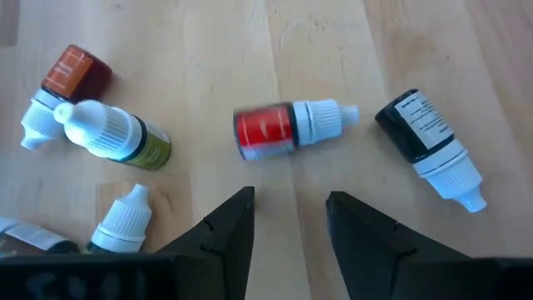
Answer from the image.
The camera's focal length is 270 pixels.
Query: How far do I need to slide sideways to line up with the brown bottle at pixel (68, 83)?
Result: left 0.099 m
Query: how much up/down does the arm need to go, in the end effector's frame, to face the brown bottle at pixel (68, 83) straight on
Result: up 0.044 m
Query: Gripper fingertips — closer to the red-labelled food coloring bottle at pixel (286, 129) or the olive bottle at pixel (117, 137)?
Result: the red-labelled food coloring bottle
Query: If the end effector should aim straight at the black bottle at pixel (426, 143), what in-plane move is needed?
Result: right 0.048 m, then up 0.025 m
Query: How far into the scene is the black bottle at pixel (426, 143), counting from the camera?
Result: 0.098 m
